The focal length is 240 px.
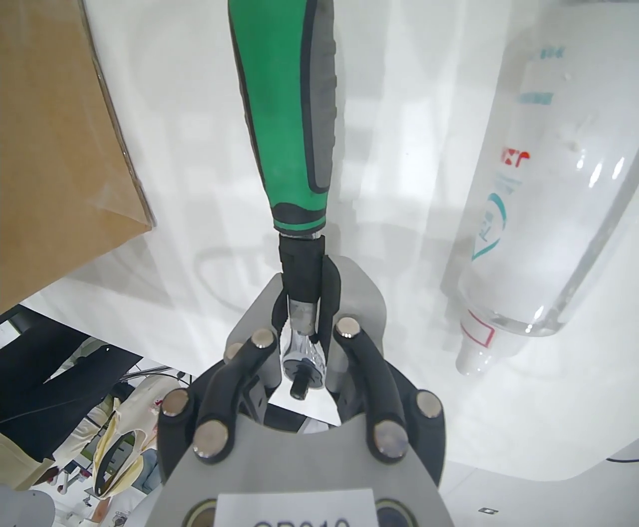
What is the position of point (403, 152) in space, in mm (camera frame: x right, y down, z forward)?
(37, -44, 97)

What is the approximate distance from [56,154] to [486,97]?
19.7 cm

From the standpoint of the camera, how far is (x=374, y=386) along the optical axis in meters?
0.068

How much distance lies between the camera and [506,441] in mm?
176

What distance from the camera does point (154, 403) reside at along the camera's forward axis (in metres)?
1.154

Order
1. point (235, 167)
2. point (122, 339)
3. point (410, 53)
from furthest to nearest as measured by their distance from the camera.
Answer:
point (122, 339)
point (235, 167)
point (410, 53)

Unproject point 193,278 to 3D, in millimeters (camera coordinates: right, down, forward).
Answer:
(-96, 14, 194)

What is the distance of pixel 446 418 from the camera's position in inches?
7.25

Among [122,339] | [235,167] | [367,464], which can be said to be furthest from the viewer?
[122,339]

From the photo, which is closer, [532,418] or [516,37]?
[516,37]

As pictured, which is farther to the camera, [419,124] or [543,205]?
[419,124]

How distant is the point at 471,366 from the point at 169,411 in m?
0.123

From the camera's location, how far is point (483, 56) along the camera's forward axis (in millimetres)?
72

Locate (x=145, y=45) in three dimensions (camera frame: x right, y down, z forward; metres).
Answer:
(-0.080, -0.103, 0.105)

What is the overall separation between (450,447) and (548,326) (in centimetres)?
19.6

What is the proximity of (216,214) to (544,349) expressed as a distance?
201 millimetres

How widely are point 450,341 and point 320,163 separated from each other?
12.9cm

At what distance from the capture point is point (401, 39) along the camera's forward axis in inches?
3.04

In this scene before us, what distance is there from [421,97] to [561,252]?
0.068 meters

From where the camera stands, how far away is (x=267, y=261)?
0.157 m

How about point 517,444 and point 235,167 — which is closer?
point 235,167

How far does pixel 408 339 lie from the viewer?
153 millimetres

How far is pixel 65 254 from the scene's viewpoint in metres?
0.129
